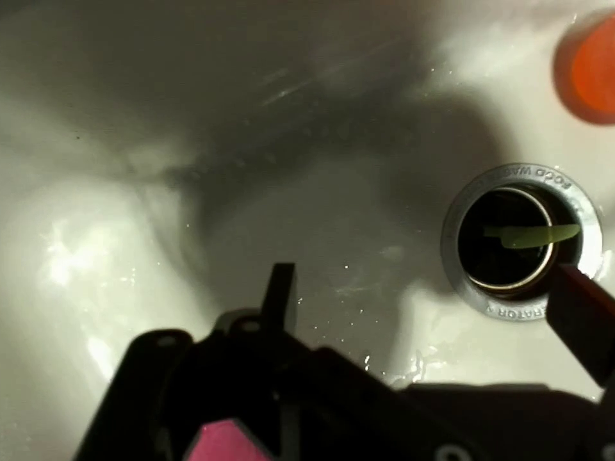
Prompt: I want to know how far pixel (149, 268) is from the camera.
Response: Depth: 340 millimetres.

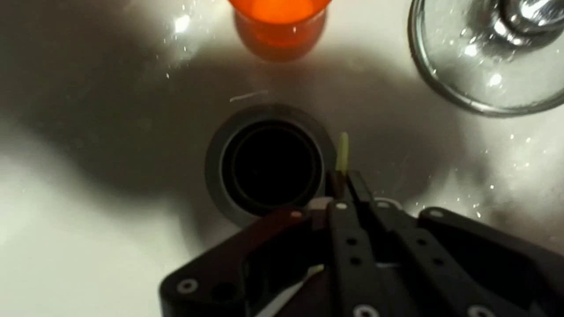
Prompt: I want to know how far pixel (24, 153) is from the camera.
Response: Depth: 273 millimetres.

